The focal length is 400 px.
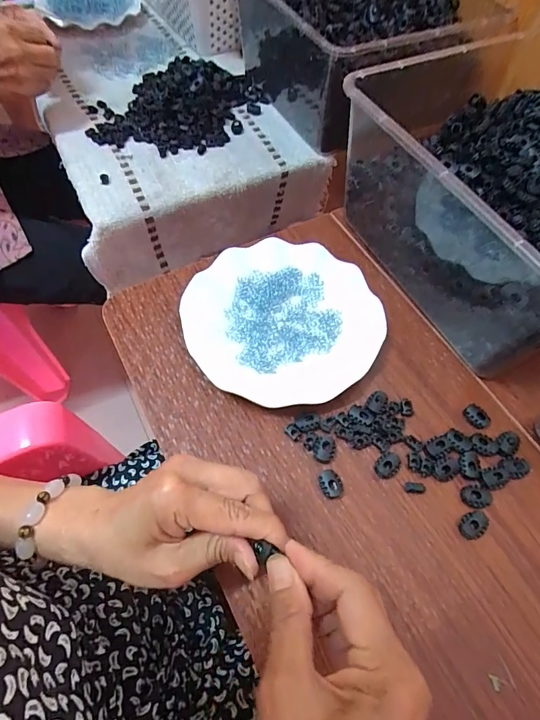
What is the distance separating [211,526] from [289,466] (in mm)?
122

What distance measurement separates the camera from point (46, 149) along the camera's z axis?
682mm

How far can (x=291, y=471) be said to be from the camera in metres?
0.335

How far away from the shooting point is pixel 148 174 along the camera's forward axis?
20.78 inches

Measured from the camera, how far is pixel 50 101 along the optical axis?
58.3 cm

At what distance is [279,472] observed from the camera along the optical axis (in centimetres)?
33.6

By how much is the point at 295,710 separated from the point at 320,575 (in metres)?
0.055

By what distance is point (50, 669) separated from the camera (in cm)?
21.0

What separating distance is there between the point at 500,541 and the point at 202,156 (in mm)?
563

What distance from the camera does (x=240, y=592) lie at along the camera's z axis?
28.9 cm

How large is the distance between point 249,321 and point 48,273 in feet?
1.133

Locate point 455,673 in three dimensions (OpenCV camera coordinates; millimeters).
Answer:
(125, 212, 270)

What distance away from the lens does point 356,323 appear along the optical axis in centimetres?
39.1

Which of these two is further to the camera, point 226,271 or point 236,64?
point 236,64

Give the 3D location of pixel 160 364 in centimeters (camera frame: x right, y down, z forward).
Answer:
(-10.3, 0.4, 37.6)

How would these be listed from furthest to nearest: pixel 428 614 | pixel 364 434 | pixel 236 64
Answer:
pixel 236 64
pixel 364 434
pixel 428 614

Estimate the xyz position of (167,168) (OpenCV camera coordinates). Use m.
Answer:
(-0.138, -0.258, 0.540)

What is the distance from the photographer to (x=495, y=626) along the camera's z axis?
0.285 meters

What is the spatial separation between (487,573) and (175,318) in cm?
34.4

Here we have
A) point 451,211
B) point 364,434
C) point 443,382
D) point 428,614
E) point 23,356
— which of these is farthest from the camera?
point 23,356

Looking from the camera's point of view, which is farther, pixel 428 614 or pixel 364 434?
pixel 364 434

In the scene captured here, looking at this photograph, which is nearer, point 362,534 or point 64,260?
point 362,534

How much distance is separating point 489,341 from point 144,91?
586 millimetres
